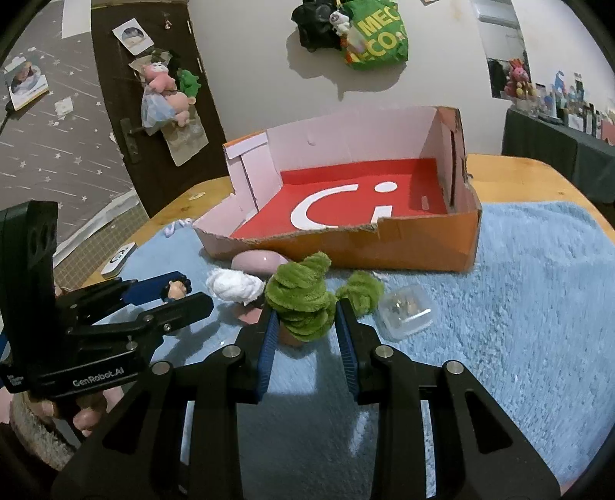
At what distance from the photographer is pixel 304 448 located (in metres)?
0.092

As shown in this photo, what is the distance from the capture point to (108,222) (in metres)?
0.800

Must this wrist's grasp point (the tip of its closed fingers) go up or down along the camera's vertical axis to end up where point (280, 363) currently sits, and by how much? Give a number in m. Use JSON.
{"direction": "down", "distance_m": 0.042}

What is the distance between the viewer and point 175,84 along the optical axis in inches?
38.09

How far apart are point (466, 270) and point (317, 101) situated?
4.426 feet

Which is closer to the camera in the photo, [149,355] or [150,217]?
[149,355]

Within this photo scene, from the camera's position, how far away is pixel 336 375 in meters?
0.127

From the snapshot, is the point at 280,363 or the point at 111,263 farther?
the point at 111,263

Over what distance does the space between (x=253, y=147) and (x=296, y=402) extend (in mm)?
336

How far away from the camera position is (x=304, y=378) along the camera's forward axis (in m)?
0.130

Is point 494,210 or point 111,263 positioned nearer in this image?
point 494,210

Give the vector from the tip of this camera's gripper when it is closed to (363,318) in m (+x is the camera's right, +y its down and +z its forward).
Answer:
(0.039, 0.014, 0.027)

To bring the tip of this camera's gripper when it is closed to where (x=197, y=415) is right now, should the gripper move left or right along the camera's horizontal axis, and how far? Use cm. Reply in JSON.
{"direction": "left", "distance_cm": 3.0}

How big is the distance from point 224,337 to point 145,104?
133.0cm

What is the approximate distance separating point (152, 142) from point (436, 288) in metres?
1.414

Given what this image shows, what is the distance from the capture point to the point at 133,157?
3.030 ft

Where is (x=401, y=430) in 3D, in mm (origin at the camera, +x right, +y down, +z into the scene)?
(24, 47, 43)

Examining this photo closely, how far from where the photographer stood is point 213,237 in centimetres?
22.5

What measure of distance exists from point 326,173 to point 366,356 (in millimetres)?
331

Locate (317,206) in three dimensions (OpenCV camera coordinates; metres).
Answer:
(0.016, -0.051, 0.311)

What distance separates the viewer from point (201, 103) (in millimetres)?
1292

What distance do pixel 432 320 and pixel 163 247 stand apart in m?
0.387

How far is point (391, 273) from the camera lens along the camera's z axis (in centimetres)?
18.1

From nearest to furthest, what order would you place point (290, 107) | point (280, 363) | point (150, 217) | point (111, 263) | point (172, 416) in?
point (172, 416) → point (280, 363) → point (111, 263) → point (150, 217) → point (290, 107)

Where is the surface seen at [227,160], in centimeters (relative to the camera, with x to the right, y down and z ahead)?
(-10.4, -11.2, 29.0)

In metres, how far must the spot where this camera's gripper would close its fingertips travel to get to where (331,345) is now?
0.037

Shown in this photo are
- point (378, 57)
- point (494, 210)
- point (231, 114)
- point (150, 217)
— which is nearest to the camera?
point (494, 210)
